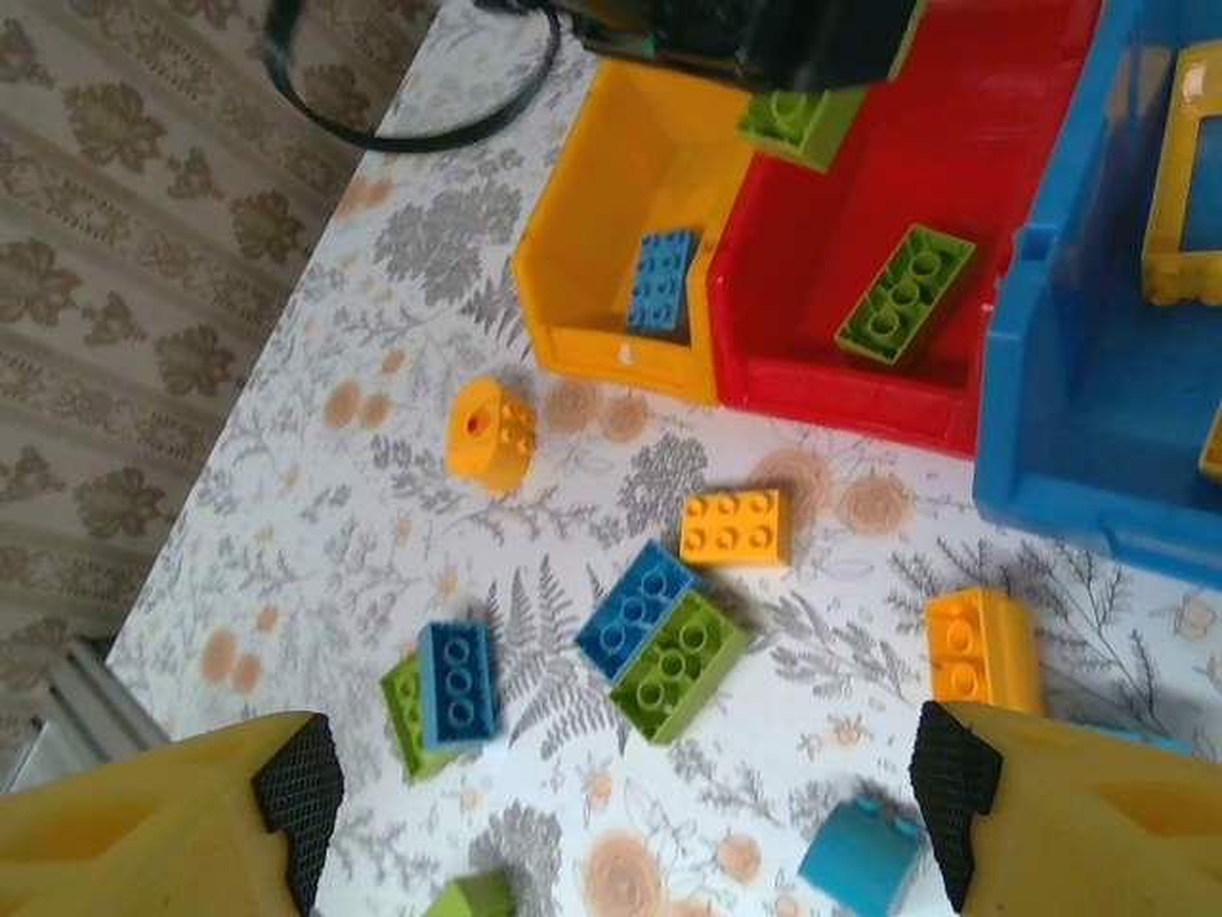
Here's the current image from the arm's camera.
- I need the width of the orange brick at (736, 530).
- Roughly 0.035 meters
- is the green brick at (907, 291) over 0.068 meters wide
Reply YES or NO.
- NO
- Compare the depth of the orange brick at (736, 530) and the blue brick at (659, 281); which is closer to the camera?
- The orange brick
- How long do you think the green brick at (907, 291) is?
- Roughly 0.064 meters
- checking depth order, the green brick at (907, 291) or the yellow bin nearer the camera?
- The green brick
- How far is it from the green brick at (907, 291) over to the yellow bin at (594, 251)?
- Roughly 0.178 meters
